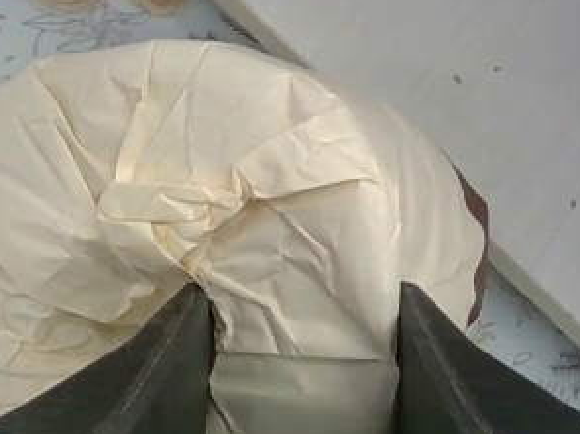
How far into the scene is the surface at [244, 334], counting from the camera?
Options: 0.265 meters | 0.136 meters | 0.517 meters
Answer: 0.136 meters
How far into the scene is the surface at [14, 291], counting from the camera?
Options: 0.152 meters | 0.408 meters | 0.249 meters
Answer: 0.152 meters
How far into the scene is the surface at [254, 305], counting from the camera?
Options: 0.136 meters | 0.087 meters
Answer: 0.136 meters
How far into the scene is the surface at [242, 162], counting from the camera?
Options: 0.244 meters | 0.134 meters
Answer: 0.134 meters
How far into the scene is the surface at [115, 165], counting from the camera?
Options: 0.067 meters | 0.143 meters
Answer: 0.143 meters
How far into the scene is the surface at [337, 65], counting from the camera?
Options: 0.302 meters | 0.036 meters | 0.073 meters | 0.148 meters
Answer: 0.302 meters
